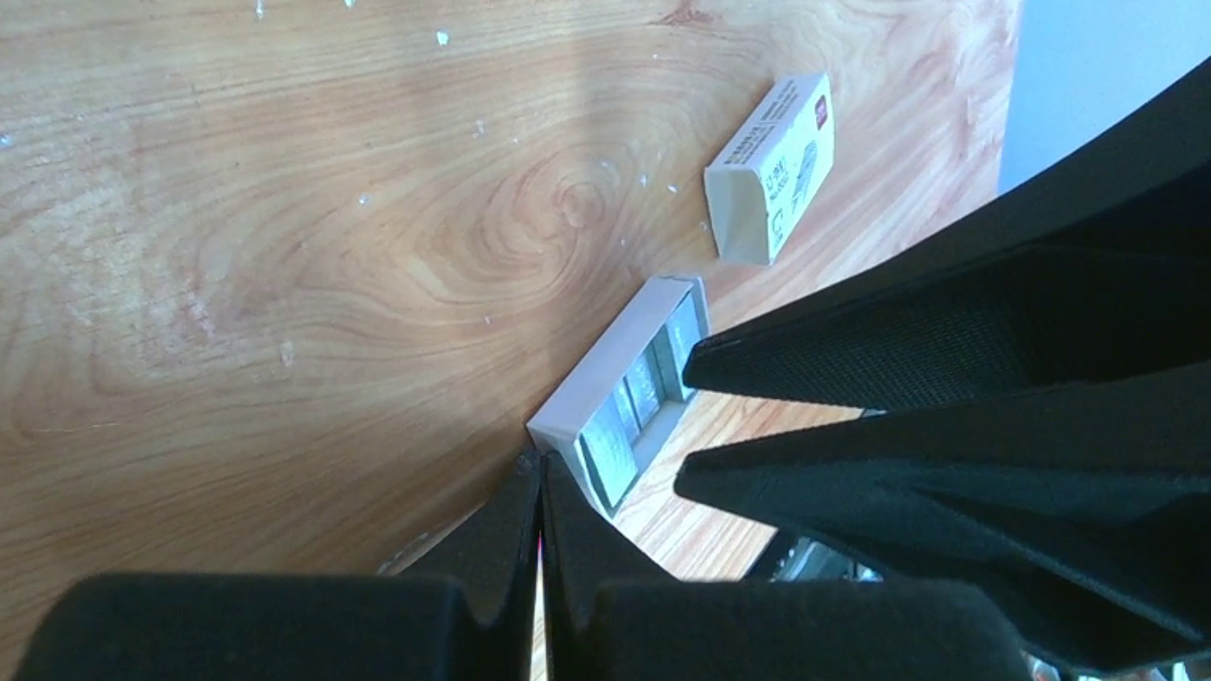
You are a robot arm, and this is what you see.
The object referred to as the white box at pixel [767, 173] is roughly 6.1 centimeters long.
